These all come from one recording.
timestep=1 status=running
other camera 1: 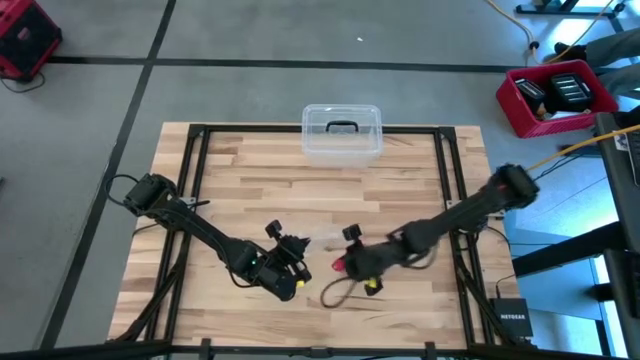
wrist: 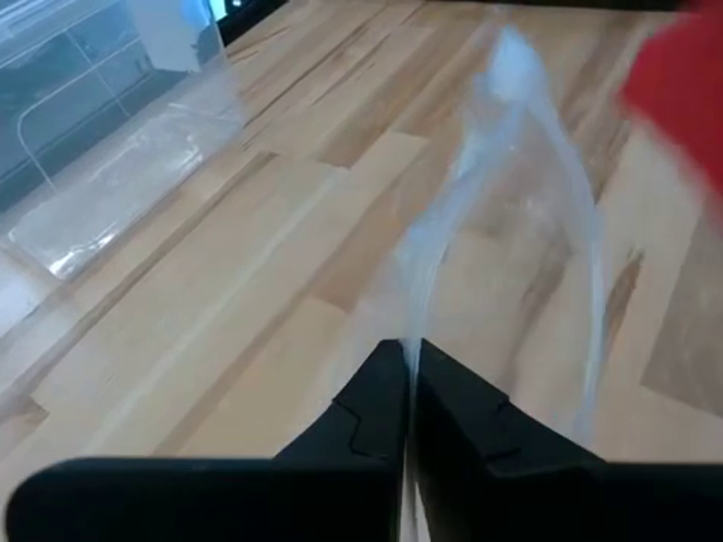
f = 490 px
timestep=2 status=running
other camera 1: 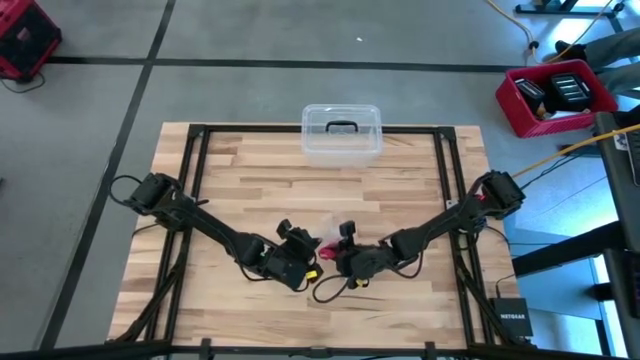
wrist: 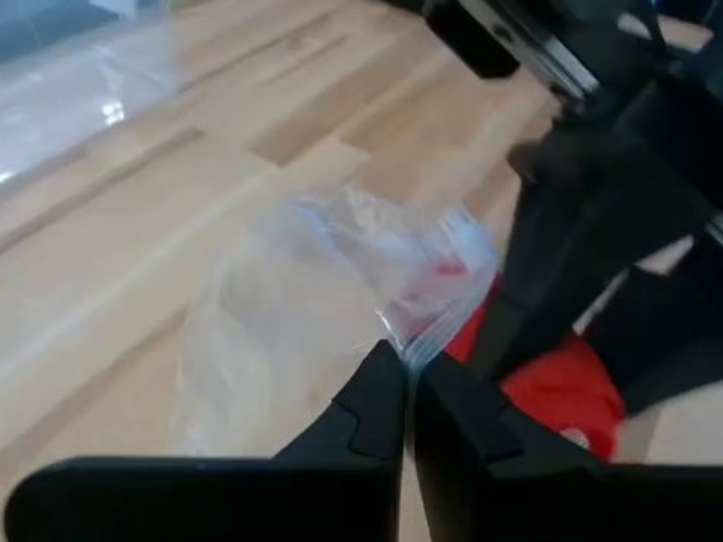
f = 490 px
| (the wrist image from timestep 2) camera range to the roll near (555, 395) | 14.1 centimeters. |
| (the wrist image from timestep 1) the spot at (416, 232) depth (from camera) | 31.4 centimeters. |
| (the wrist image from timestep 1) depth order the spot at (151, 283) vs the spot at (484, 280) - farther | The spot at (151, 283). |
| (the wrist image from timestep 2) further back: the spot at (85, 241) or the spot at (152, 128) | The spot at (152, 128). |
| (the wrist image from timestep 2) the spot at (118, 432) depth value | 21.6 centimeters. |
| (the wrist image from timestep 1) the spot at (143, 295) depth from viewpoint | 32.0 centimeters. |
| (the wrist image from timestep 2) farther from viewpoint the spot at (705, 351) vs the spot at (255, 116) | The spot at (255, 116). |
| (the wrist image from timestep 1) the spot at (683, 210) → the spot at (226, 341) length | 27.8 centimeters. |
